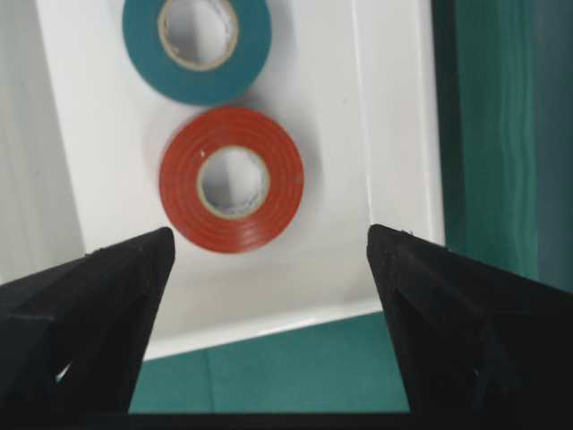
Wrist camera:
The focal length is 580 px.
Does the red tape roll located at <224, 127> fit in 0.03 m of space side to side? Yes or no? no
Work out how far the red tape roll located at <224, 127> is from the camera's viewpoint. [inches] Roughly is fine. roughly 11 in
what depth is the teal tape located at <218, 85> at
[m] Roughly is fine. roughly 0.28 m
